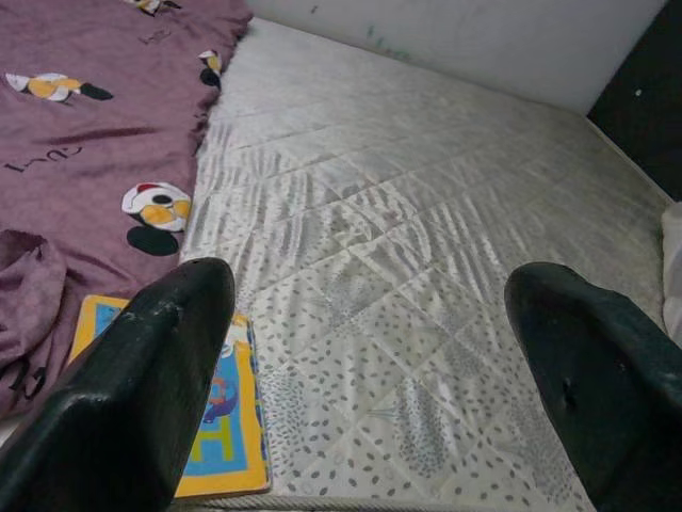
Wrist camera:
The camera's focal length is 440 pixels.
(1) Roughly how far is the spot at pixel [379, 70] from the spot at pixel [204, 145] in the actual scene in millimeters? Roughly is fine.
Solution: 715
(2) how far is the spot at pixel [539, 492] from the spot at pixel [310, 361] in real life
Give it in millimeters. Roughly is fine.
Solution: 266
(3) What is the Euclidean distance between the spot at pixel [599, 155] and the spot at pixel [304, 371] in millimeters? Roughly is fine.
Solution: 1213
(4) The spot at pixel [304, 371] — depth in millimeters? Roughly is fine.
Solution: 457
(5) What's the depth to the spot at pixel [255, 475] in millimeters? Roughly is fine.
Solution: 363
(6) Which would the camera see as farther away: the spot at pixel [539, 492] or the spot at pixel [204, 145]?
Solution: spot at pixel [204, 145]
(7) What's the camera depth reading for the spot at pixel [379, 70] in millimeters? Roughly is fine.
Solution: 1235
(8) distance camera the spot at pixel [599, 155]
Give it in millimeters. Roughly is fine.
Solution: 1271
